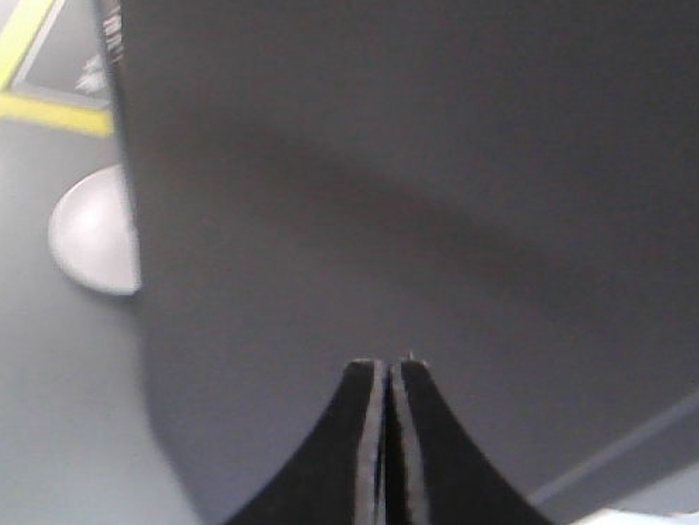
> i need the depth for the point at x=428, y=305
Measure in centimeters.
~33.9 cm
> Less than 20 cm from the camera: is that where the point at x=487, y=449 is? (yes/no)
no
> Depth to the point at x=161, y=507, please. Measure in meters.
~1.092 m
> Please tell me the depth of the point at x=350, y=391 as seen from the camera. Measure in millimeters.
~103 mm
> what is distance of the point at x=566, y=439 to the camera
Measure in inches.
~11.6 in
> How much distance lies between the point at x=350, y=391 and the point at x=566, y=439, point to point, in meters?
~0.219 m
